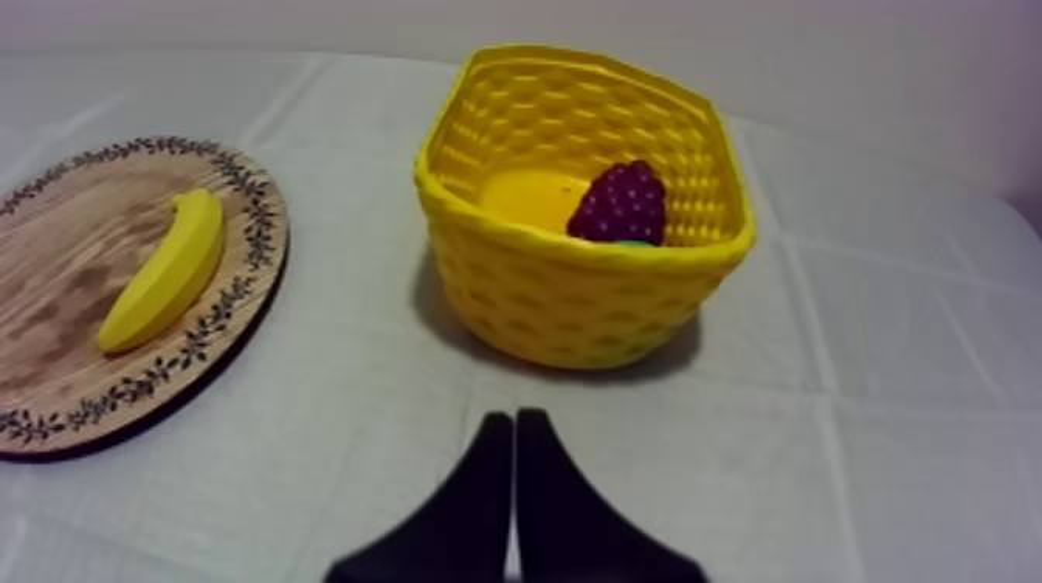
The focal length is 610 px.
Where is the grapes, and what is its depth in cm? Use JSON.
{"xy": [621, 202], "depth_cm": 38.4}
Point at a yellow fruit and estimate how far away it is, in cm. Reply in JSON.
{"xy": [169, 279], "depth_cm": 30.2}
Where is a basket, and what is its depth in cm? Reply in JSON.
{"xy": [590, 295], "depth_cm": 27.9}
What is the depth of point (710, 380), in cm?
35.2
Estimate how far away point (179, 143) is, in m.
0.432
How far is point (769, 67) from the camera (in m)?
0.595
